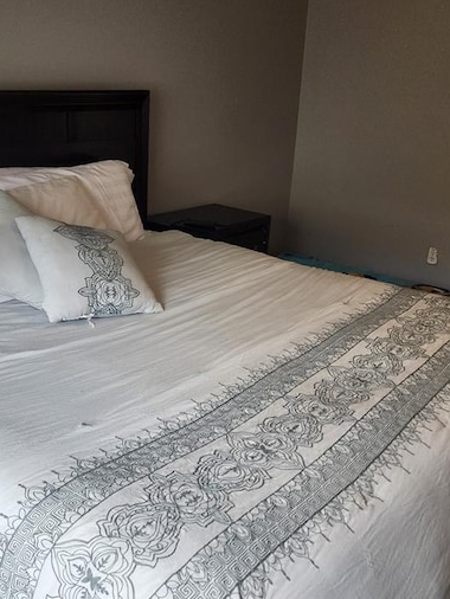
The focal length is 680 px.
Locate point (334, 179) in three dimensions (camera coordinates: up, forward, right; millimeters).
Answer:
(815, 4715, 742)

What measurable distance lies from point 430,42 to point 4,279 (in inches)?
123

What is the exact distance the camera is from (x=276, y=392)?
5.84 ft

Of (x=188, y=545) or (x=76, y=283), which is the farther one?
(x=76, y=283)

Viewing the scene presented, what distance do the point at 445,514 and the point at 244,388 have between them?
56 cm

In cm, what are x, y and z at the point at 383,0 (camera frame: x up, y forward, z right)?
(181, 423, 95)

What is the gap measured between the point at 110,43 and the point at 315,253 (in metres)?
2.22

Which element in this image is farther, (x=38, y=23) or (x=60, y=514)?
(x=38, y=23)

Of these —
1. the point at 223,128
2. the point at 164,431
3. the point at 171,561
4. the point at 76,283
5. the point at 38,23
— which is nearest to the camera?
the point at 171,561

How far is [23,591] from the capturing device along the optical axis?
122cm

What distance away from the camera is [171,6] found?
3.54 m

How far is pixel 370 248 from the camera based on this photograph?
4677mm

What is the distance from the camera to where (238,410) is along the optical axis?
1672mm

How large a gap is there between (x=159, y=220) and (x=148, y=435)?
2279 millimetres

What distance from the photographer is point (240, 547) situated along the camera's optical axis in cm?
119

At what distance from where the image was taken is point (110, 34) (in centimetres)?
325

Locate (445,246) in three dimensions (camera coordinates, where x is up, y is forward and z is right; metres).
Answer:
(0.33, 4.37, 1.38)

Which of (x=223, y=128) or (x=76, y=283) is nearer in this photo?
(x=76, y=283)

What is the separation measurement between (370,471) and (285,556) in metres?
0.36

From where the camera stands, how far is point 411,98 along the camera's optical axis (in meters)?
4.28

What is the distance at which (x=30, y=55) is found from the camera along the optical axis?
2.89 meters

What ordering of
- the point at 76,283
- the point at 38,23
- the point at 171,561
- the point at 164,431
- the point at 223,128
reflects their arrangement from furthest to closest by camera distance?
the point at 223,128
the point at 38,23
the point at 76,283
the point at 164,431
the point at 171,561

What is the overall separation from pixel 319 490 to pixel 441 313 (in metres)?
1.28
